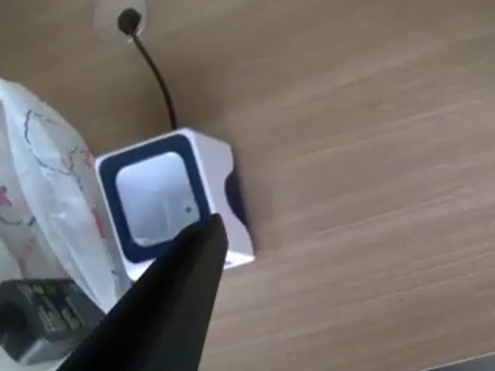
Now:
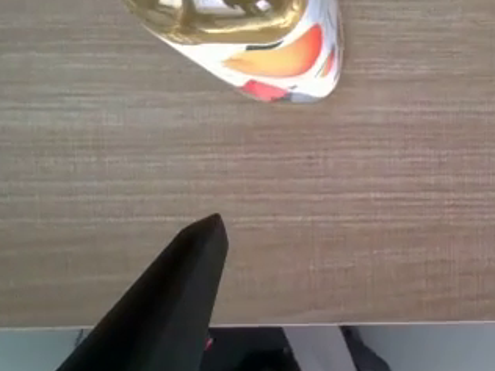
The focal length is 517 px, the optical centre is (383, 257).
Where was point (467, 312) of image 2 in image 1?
out of view
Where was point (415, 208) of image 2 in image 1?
out of view
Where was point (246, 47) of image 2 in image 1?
out of view
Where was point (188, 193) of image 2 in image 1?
out of view
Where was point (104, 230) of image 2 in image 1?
out of view
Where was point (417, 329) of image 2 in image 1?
out of view
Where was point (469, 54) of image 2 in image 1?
out of view
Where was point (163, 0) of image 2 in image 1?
out of view
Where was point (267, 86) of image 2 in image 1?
out of view
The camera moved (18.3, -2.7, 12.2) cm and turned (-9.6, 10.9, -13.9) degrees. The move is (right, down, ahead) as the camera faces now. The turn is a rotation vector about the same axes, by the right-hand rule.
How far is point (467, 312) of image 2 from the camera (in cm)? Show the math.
Match in image 1: out of view, so can't triangulate
Depth: about 31.3 cm
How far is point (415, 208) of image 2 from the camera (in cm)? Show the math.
Match in image 1: out of view, so can't triangulate
Depth: about 30.5 cm
